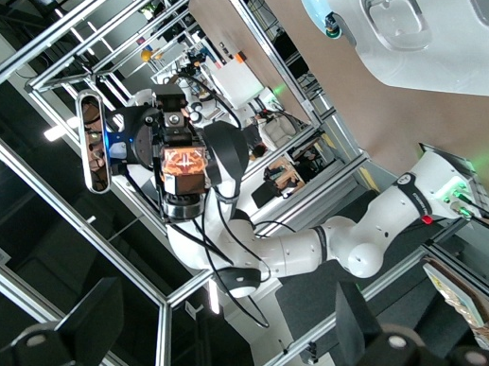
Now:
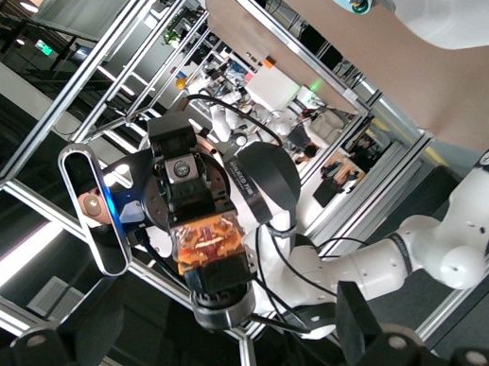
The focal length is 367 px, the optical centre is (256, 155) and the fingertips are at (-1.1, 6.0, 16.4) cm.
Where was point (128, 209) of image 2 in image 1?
[114, 148]
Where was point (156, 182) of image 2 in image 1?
[147, 128]
